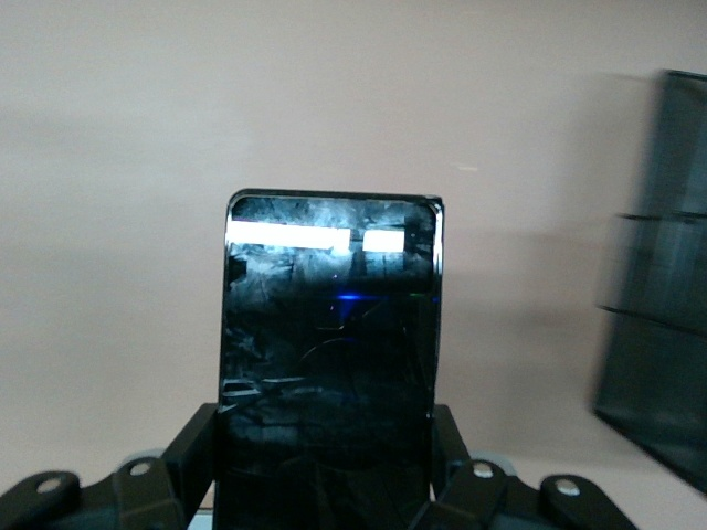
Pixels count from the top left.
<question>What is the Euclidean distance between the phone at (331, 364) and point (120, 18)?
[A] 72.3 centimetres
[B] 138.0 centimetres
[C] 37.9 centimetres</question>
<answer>[C]</answer>
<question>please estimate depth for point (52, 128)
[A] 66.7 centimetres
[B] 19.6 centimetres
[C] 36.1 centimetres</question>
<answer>[C]</answer>
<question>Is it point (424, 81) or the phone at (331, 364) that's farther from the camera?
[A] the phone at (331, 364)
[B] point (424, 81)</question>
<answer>[B]</answer>
